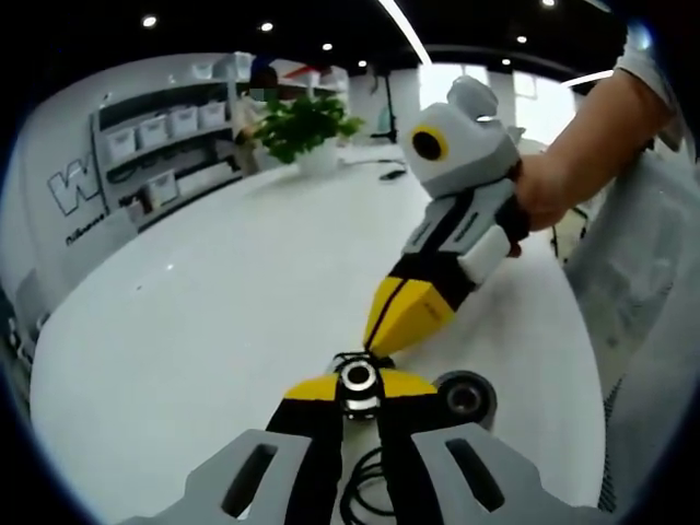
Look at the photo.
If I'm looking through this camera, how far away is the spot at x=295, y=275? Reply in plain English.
Approximately 25.3 cm.
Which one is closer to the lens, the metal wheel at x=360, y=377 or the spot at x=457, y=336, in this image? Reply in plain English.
The metal wheel at x=360, y=377 is in front.
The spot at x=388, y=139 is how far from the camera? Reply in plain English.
189.1 cm, roughly.
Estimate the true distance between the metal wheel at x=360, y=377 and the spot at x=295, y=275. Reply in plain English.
Somewhere around 15.6 cm.
